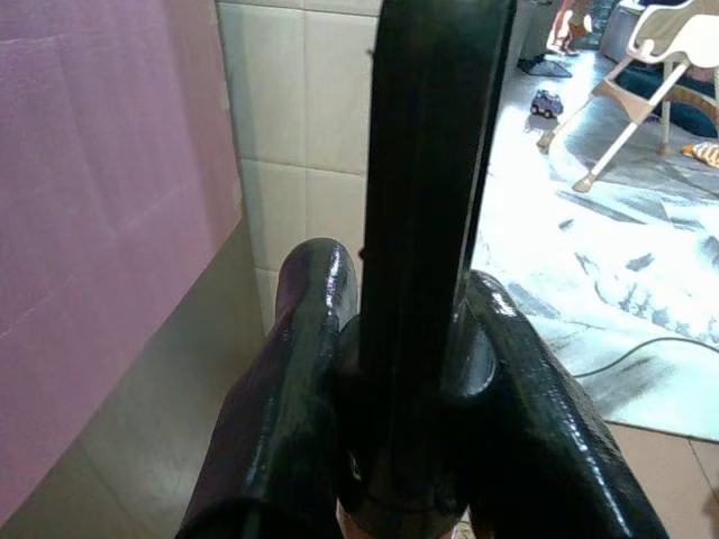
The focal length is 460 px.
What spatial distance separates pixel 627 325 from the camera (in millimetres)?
1222

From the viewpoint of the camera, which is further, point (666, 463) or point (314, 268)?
point (666, 463)

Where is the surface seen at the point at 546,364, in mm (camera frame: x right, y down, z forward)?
(25, 13, 64)

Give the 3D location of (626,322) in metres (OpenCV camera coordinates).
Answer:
(0.701, 0.143, 1.231)

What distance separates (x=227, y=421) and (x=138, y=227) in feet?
1.376

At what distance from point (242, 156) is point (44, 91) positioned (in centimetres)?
46.1

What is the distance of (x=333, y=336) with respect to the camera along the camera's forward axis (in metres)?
0.069

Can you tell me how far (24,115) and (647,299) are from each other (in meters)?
1.459

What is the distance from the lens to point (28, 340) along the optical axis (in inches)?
12.54

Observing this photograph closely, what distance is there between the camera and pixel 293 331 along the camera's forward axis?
2.71 inches

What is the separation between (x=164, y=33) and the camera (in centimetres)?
43.9

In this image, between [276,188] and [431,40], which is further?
[276,188]

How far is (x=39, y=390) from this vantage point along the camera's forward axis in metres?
0.332

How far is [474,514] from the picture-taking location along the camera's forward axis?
0.211 ft

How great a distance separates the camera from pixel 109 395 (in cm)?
41.4

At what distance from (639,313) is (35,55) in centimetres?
139.2

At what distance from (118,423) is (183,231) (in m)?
0.206

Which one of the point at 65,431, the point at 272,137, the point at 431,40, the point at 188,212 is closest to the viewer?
the point at 431,40

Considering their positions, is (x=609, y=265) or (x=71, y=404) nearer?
(x=71, y=404)

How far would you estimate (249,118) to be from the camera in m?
0.725

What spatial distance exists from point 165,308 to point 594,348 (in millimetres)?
1035

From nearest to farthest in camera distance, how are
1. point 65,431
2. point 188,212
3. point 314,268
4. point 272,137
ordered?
point 314,268 < point 65,431 < point 188,212 < point 272,137

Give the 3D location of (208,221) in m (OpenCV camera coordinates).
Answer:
(-0.193, -0.059, 0.572)
